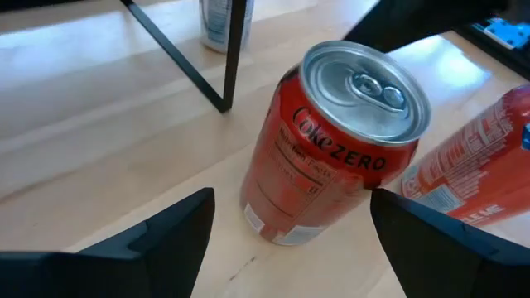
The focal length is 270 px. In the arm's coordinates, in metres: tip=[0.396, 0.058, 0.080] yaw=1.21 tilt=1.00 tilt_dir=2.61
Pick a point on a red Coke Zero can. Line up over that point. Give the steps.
Red Coke Zero can: pixel (332, 141)
Spot straight below the gripper: (292, 198)
Gap right in the image ≈ 0.004 m
Gap up in the image ≈ 0.007 m
Image right, in the arm's axes = (cos(yaw), sin(yaw)) = (cos(1.21), sin(1.21)) = (0.353, 0.936)
Image up, in the arm's axes = (-sin(yaw), cos(yaw)) = (-0.936, 0.353)
Move = gap right × image right + gap up × image up = 0.004 × (0.353, 0.936) + 0.007 × (-0.936, 0.353) = (-0.005, 0.006) m
Target = tip + move = (0.396, 0.058) + (-0.005, 0.006) = (0.391, 0.064) m
Length of the move = √((-0.005)² + 0.006²) = 0.008 m
Lined up before moving (within 0.02 m)? 0.008 < 0.02, so yes
